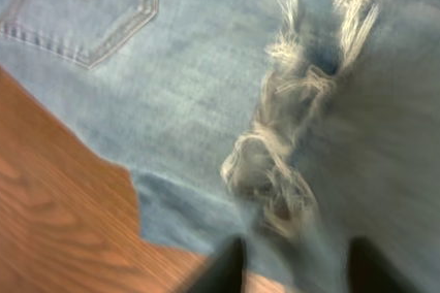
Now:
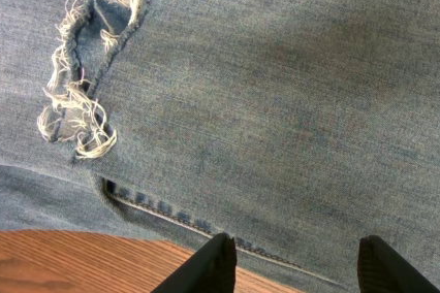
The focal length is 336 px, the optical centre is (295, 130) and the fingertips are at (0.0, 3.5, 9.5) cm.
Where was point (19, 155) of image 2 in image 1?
[196, 181]
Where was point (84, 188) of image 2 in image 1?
[234, 220]
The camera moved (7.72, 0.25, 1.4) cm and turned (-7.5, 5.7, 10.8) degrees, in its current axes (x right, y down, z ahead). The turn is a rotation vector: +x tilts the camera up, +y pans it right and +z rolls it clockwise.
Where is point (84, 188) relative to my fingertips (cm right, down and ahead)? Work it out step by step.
Match in image 1: (234, 220)
Lens distortion: small
Corrected for the turn = (234, 220) rotated by (7.5, -5.7, -10.8) degrees = (215, 189)
Parallax in x = 215 - 84 = 131 px
Pixels from centre = 215 - 295 = -80 px
Depth = (focal length * move right - pixels from centre * move ahead) / parallax = (336 * 7.72 - (-80) * 1.4) / 131 = (2593.92 - (-112)) / 131 = 2705.92 / 131 = 20.7 cm
Right of the camera: about -13.2 cm
Down from the camera: about 3.6 cm
Offset = (right, down, depth) - fingertips = (-13.2, 3.6, 20.7) - (0.0, 3.5, 9.5) = (-13.2, 0.1, 11.2) cm
Between the fingers? no
